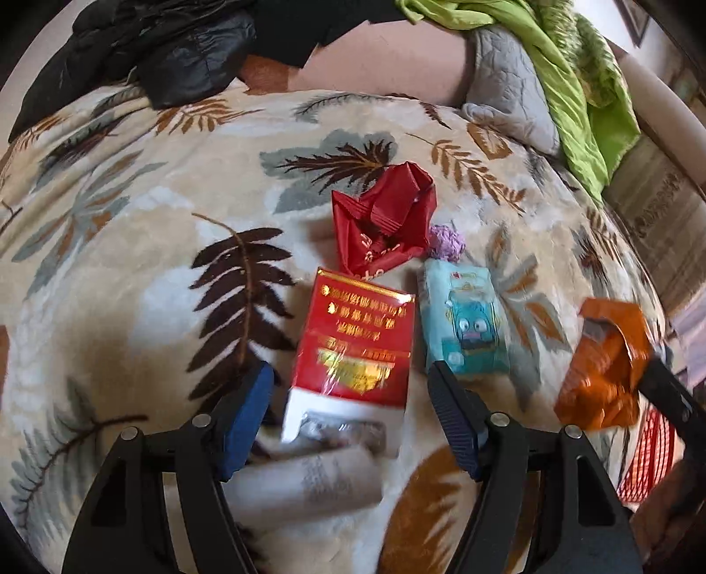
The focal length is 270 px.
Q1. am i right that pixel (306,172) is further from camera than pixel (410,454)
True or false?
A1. true

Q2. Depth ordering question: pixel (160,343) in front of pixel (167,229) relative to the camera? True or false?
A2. true

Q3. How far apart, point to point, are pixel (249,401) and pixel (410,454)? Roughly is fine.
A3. Straight-line distance, pixel (249,401) to pixel (410,454): 9 cm.

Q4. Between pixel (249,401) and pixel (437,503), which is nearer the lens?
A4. Comparing pixel (437,503) with pixel (249,401), the nearer to the camera is pixel (249,401).

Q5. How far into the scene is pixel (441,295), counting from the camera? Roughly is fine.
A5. Along the camera's viewing axis, pixel (441,295) is 16 cm out.

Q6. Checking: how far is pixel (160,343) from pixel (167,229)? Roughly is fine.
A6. The Euclidean distance from pixel (160,343) to pixel (167,229) measures 8 cm.

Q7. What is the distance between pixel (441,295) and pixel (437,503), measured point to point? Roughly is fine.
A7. The distance from pixel (441,295) to pixel (437,503) is 12 cm.

